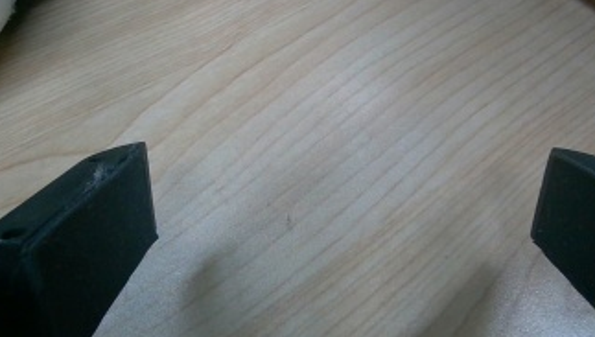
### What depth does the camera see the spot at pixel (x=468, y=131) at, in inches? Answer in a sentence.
The distance between the lens and the spot at pixel (x=468, y=131) is 5.0 inches.

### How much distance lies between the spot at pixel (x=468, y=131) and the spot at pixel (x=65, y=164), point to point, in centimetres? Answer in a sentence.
Between the spot at pixel (x=468, y=131) and the spot at pixel (x=65, y=164), the distance is 13.0 centimetres.

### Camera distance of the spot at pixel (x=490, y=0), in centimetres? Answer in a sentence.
The distance from the camera to the spot at pixel (x=490, y=0) is 15.4 centimetres.

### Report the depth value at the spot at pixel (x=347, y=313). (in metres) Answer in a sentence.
In this image, the depth of the spot at pixel (x=347, y=313) is roughly 0.104 metres.

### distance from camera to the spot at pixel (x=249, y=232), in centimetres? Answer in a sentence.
The distance from the camera to the spot at pixel (x=249, y=232) is 11.5 centimetres.

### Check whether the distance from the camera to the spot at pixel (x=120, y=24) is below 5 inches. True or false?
False.

